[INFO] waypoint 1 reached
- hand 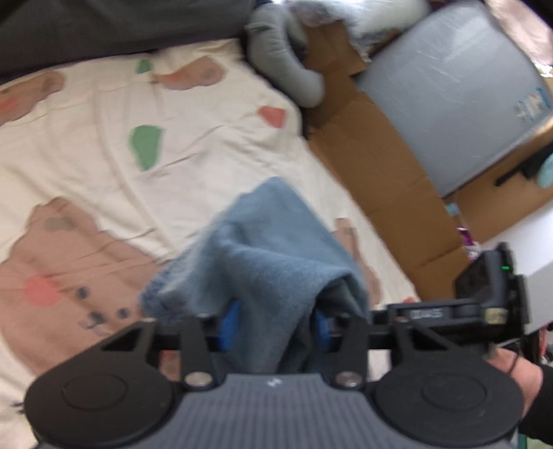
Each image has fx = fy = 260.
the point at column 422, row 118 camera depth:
574 millimeters
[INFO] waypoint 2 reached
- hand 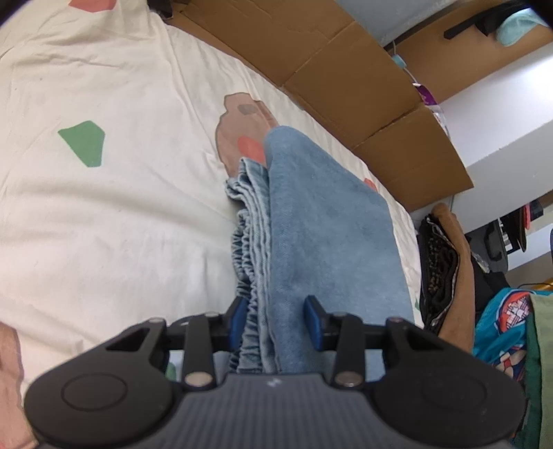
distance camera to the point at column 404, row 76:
382 millimeters
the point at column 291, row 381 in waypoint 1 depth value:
61 millimeters
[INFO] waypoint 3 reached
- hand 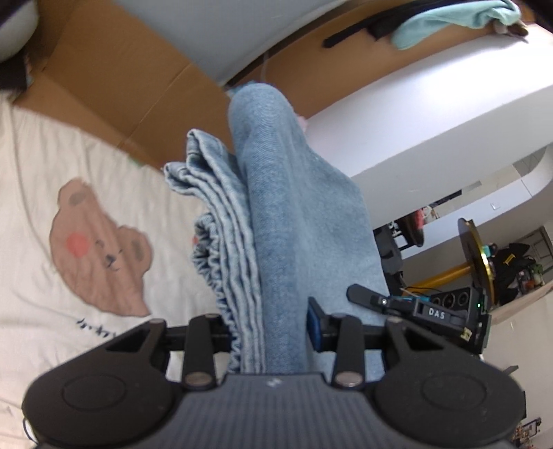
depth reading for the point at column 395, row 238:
1139 millimeters
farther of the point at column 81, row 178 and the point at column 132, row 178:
the point at column 132, row 178
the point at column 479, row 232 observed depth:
1949 millimeters
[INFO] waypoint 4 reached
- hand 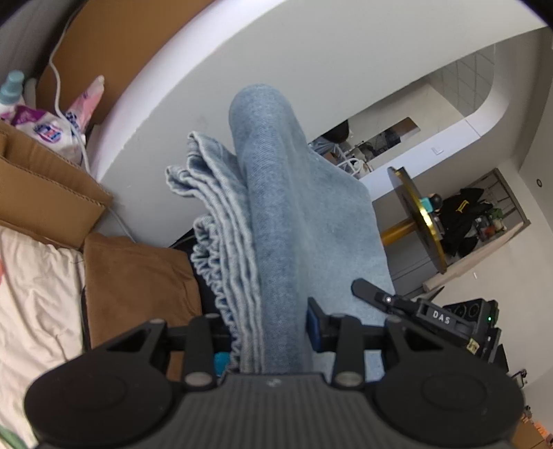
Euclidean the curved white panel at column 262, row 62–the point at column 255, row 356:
362 millimeters
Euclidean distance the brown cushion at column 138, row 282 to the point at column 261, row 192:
396 millimeters
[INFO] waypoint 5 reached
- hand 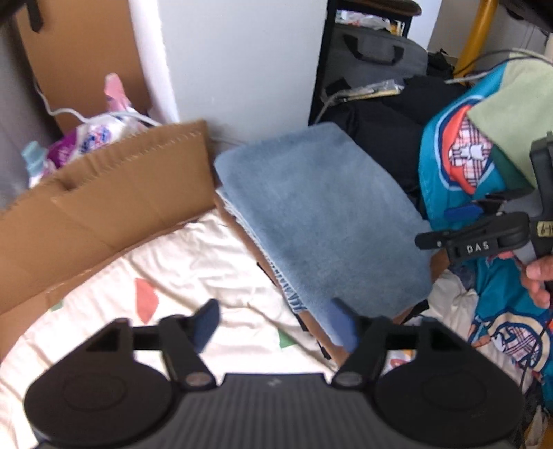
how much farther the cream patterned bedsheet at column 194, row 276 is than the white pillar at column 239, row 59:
129 millimeters
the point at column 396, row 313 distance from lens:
260 millimeters
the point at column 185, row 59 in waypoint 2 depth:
278 millimeters
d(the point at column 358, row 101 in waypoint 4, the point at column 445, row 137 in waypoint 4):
2081 millimeters
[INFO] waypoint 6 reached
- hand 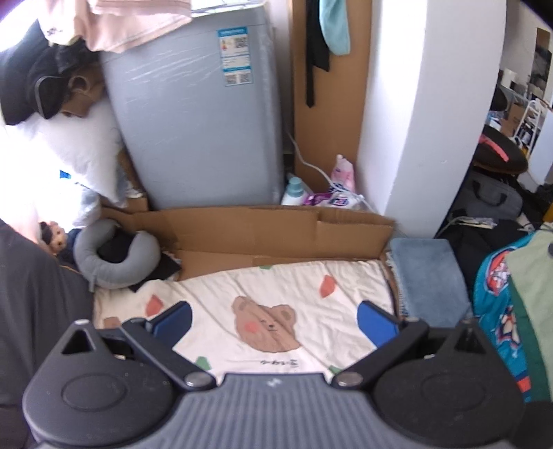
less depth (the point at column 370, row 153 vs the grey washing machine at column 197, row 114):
the grey washing machine at column 197, row 114
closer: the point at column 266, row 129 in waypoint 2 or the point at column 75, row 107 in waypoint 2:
the point at column 75, row 107 in waypoint 2
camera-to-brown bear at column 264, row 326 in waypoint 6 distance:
744 millimeters
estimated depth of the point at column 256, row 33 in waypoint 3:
364 millimeters
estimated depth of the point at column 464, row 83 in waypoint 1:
457 millimeters
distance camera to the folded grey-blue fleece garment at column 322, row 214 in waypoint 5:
324 millimeters
